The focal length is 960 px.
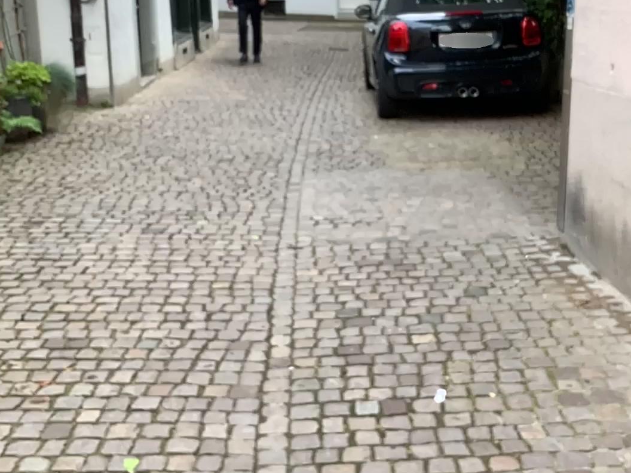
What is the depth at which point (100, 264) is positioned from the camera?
487cm

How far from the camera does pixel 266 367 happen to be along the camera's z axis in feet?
12.1

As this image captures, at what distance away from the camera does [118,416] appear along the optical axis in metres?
3.32

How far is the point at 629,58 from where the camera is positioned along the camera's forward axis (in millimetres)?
3993

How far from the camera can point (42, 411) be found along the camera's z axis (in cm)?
336

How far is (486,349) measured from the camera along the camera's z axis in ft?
12.3

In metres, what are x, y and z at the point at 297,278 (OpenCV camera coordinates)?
(-0.08, 0.20, 4.71)

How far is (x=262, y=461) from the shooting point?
3005mm

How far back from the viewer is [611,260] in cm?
438

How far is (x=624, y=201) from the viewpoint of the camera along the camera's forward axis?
4154 mm
